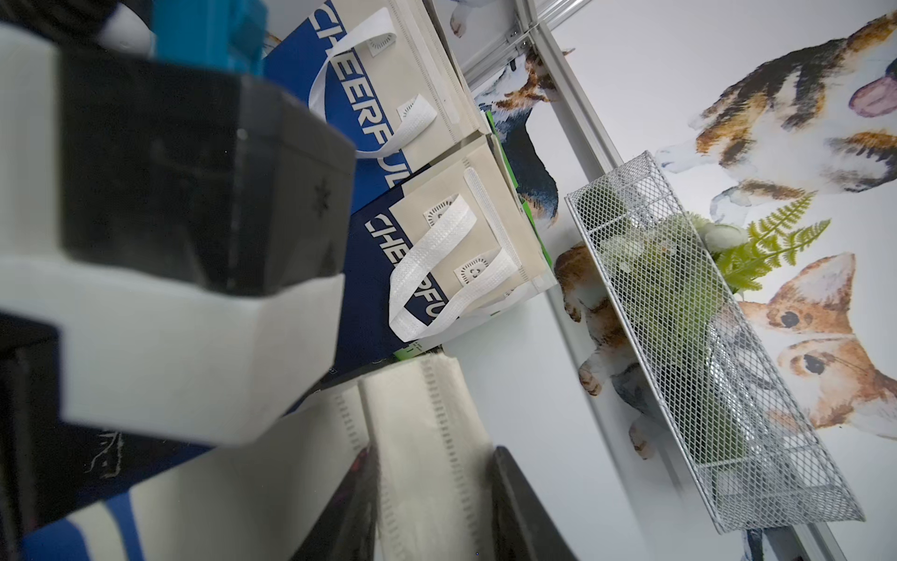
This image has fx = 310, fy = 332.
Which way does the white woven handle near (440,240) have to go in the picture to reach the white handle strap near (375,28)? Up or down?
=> up
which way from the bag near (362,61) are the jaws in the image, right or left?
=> right
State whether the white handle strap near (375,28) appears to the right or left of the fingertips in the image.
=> left
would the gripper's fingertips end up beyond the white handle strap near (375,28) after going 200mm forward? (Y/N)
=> N
